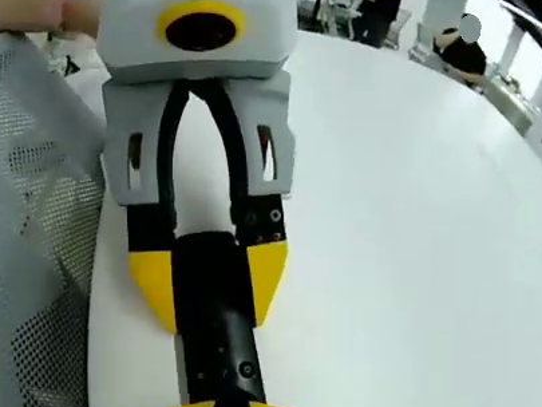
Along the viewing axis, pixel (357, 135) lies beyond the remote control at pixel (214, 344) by 18.5cm.
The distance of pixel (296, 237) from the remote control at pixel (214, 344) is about 9.7cm.
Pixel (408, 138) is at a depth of 33.7cm.
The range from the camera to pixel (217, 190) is 21.3cm.
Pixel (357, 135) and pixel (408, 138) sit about 8.9cm from each other.
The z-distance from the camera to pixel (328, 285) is 17.5cm.
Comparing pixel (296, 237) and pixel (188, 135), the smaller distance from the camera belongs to pixel (296, 237).
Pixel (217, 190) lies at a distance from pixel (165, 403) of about 15.2cm.
